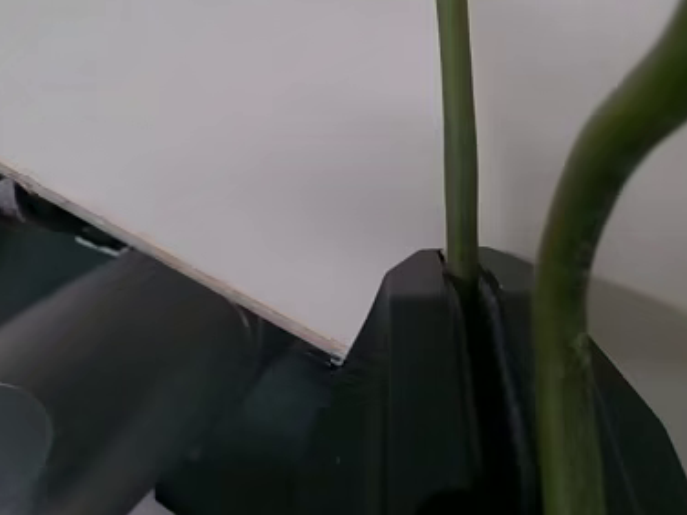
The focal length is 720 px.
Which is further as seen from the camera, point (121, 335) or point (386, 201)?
point (121, 335)

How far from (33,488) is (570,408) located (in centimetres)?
25.5

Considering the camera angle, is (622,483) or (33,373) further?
(33,373)

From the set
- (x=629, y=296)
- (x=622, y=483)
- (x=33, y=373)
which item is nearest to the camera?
(x=622, y=483)

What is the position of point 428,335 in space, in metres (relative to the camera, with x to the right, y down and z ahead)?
(0.009, 0.008, 0.073)

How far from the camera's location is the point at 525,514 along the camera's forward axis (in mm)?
64

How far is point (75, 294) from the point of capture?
331mm

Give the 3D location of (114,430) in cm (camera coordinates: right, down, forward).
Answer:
(-9.1, 6.8, 29.6)

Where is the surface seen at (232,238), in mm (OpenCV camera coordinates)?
(-18, -3, 122)

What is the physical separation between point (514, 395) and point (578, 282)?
0.041 ft

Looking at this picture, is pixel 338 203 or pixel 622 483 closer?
pixel 622 483

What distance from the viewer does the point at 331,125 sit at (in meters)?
0.116

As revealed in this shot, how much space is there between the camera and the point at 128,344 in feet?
1.025

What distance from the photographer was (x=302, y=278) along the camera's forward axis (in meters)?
0.118

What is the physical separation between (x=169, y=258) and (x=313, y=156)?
0.032 m

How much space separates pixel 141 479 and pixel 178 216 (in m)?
0.215

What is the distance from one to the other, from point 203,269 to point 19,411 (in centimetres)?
19.3

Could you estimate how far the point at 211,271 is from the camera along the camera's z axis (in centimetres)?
12.4

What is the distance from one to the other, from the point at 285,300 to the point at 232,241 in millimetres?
13

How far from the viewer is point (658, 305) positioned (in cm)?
9.5

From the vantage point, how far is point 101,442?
0.291 m

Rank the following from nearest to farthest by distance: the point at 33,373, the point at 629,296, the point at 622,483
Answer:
the point at 622,483
the point at 629,296
the point at 33,373

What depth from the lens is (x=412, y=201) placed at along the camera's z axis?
4.38 inches
